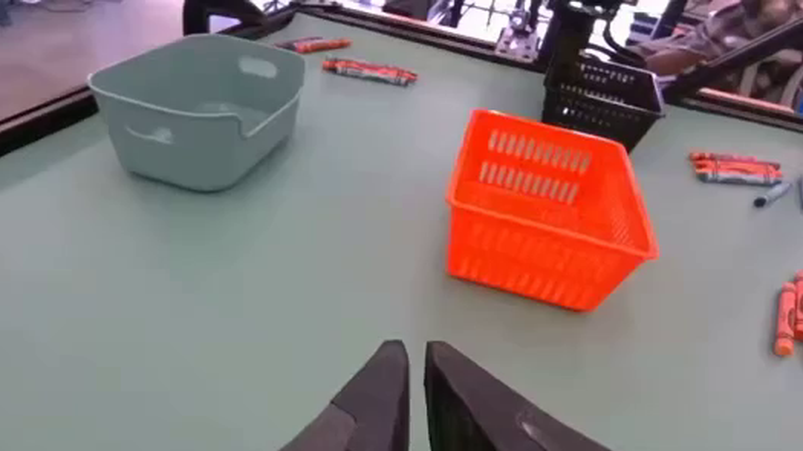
[request] How far ahead of the fingertips is the orange crayon @ column 788, row 292, measured along the gripper's pointing direction?
[reply] About 24.0 cm.
[request] Lateral offset, tool tip to the orange crayon @ column 788, row 292?
[reply] Right by 29.7 cm.
